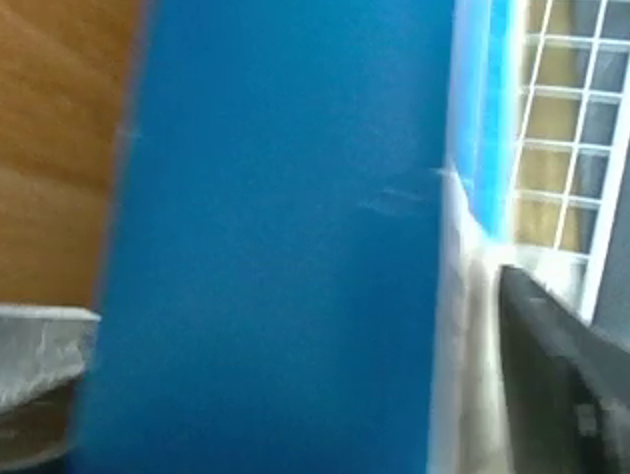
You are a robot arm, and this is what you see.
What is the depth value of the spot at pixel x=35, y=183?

about 4.4 in

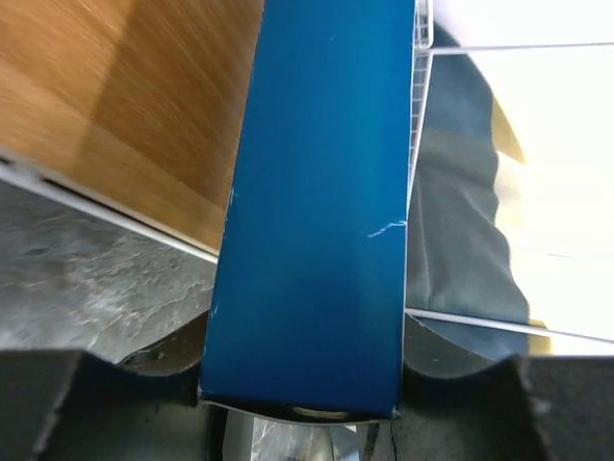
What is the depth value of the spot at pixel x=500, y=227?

about 10.4 in

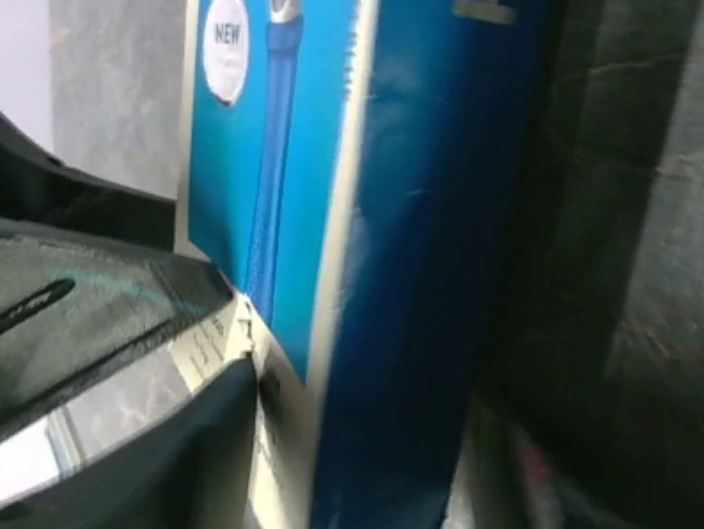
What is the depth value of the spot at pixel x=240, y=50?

about 6.0 in

